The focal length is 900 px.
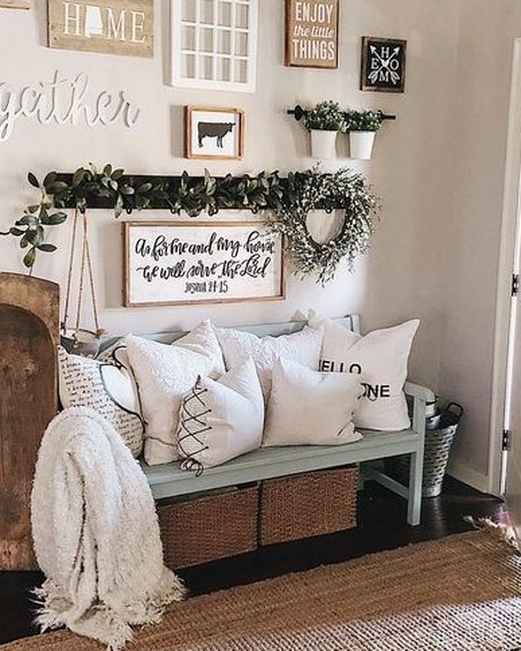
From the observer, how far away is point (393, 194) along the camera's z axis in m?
4.20

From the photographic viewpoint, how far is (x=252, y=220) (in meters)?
3.84

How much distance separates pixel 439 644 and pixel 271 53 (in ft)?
7.93

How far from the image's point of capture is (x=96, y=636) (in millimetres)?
2790

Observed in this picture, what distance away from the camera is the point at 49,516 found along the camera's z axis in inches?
119

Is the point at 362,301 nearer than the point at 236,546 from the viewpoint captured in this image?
No

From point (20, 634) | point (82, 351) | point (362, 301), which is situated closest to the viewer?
point (20, 634)

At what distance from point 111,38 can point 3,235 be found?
2.75 feet

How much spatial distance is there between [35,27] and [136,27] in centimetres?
38

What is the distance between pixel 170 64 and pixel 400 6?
1191mm

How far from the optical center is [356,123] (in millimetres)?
3919

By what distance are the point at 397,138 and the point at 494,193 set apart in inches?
20.2

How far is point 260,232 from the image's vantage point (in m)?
3.86

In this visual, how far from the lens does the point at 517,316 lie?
3897 millimetres

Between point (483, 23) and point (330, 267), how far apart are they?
1.30 meters

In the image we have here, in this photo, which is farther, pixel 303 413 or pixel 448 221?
pixel 448 221

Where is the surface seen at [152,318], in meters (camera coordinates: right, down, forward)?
(-0.44, -0.03, 3.67)

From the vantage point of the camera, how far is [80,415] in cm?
304

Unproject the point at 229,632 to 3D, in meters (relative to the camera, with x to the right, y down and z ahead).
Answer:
(-0.10, 0.99, 2.85)

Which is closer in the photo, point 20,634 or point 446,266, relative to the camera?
point 20,634

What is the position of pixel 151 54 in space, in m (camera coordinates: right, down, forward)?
(-0.42, -1.04, 3.51)

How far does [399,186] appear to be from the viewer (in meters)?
4.20

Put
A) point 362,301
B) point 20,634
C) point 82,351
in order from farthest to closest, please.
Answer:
1. point 362,301
2. point 82,351
3. point 20,634
